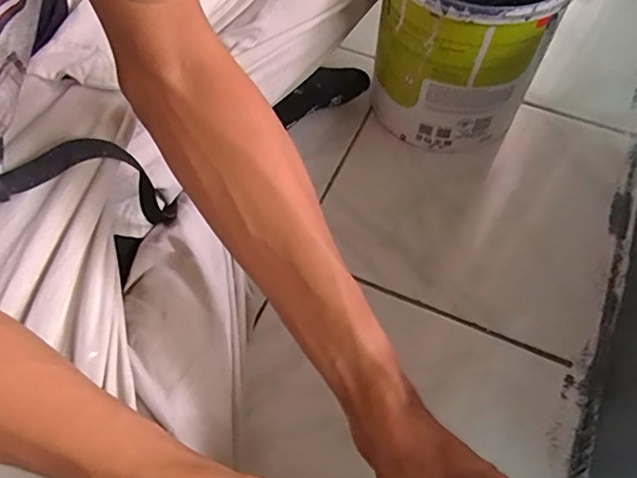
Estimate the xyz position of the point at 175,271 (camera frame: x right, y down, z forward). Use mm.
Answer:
(-120, 28, 434)

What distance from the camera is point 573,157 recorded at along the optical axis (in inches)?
24.19

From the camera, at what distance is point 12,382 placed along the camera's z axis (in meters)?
0.277

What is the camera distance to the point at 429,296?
0.514 m

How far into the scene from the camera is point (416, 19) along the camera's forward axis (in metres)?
0.478

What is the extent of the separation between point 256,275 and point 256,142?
0.084 m

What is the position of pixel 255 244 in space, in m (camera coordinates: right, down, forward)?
(-0.040, 0.004, 0.326)

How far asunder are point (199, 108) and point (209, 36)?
4.5cm

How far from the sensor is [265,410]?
46.6cm

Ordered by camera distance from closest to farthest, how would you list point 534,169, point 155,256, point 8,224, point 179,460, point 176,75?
point 179,460, point 176,75, point 8,224, point 155,256, point 534,169

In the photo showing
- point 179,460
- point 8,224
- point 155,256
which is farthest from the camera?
point 155,256

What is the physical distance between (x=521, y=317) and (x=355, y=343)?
0.258 metres

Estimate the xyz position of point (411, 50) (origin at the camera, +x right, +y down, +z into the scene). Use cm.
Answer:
(9.1, -18.4, 51.0)

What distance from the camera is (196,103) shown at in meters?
0.321

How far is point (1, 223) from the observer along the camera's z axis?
1.255 ft

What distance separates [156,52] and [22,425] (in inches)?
8.82

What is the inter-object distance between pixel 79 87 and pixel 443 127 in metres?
0.363

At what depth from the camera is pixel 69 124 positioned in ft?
1.363

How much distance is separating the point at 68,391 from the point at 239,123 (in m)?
0.184

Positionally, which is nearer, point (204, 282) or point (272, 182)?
point (272, 182)

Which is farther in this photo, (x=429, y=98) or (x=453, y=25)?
(x=429, y=98)

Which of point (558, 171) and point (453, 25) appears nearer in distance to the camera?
point (453, 25)

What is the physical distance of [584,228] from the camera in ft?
1.846
